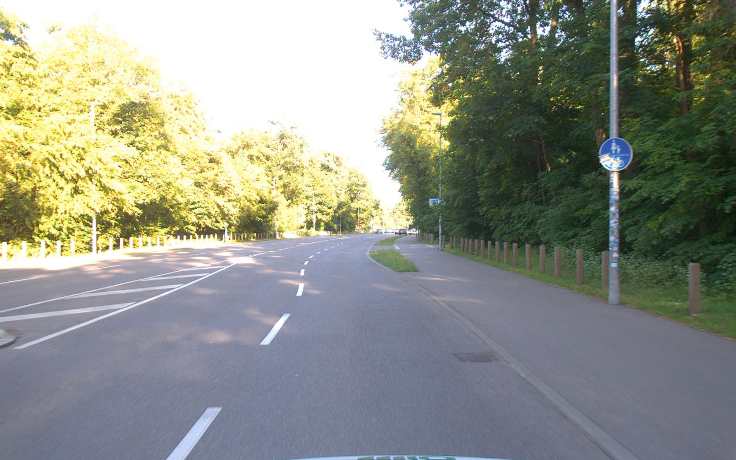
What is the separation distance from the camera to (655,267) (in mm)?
13987

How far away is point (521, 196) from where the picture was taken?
2880cm

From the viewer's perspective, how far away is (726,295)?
436 inches

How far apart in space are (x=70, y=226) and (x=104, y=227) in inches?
207

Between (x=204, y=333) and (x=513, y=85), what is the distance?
18041mm

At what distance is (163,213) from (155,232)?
18.0 feet

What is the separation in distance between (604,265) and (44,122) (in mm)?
35178

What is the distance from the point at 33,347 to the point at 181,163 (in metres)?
44.4

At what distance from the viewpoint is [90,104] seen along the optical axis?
128 ft

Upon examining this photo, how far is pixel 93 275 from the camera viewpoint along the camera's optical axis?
60.4 feet

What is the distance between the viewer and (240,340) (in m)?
8.48

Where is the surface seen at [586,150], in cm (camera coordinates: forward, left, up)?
(2971, -1020, 346)

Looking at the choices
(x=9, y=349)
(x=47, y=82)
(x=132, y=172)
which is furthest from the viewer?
(x=47, y=82)

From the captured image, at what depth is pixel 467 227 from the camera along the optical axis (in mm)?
38672

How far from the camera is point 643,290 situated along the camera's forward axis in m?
12.6

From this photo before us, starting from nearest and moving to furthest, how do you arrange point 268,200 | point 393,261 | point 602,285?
point 602,285, point 393,261, point 268,200

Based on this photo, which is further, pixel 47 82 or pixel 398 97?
pixel 398 97

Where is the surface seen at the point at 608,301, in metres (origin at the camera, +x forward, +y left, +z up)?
(11.93, -4.52, -1.37)

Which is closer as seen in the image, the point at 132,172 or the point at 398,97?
the point at 132,172

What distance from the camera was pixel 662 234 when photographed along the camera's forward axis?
13500 millimetres

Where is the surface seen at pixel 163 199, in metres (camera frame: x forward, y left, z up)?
(45.45, 15.45, 1.86)

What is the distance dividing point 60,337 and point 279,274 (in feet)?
36.6

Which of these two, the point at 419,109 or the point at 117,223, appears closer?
the point at 117,223
